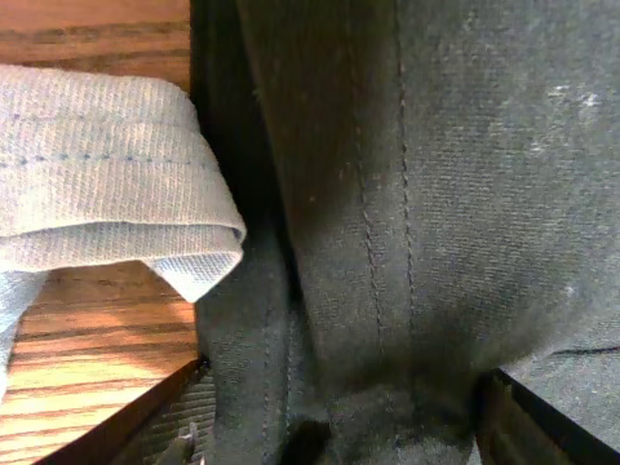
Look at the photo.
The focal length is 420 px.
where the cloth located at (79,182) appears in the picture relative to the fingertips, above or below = above
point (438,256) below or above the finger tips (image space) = above
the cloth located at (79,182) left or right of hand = left
